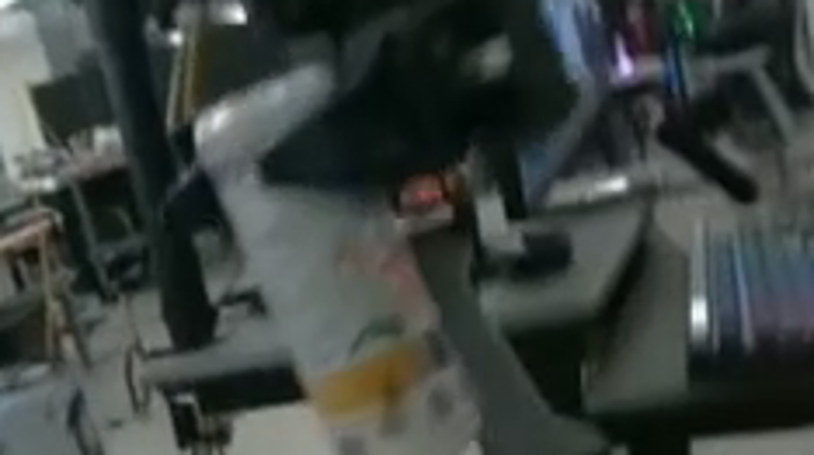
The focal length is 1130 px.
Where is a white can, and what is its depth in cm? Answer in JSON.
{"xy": [321, 237], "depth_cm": 39.9}
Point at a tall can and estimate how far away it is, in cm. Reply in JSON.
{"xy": [26, 435], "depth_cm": 44.5}
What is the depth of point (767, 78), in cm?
388.8
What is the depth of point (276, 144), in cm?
39.3
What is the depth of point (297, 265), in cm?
40.1
